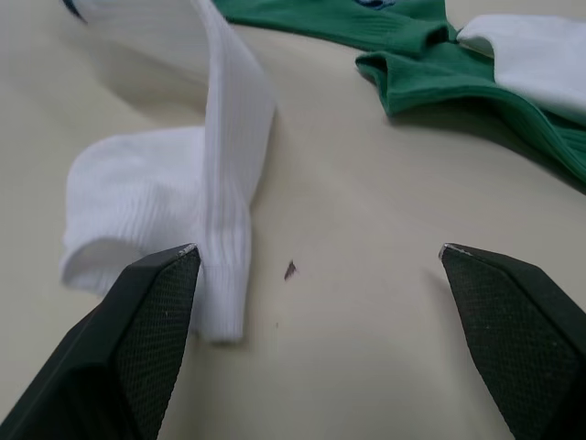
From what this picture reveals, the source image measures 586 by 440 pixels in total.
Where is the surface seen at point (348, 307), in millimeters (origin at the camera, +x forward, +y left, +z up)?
(114, -18, -29)

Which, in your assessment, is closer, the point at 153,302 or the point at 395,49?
the point at 153,302

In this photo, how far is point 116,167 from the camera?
0.116 metres

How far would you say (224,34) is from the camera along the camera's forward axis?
0.123 m

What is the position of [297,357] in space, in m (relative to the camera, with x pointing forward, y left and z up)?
(0.102, -0.001, -0.041)

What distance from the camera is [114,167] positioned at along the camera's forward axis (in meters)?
0.116

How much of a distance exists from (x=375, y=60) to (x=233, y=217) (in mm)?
136

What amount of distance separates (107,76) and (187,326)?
17.5 centimetres

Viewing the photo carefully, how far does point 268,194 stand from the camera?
0.472 feet

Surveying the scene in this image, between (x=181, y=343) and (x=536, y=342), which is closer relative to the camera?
(x=536, y=342)

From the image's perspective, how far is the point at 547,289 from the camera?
6.8cm

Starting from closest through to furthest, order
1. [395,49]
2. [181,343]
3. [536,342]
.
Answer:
[536,342] < [181,343] < [395,49]

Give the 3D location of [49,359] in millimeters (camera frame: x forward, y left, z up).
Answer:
(57, 39, -23)

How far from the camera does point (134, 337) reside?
0.062m

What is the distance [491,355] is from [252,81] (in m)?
0.115

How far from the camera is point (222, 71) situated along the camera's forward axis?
11.8 cm

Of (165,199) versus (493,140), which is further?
(493,140)

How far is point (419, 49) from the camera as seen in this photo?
0.207 metres

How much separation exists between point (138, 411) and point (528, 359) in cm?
7.2

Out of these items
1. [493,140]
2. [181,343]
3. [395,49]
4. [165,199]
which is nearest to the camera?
[181,343]

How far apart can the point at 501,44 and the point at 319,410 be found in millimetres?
224

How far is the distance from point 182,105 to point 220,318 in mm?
123

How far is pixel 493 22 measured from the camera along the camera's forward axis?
0.733 feet
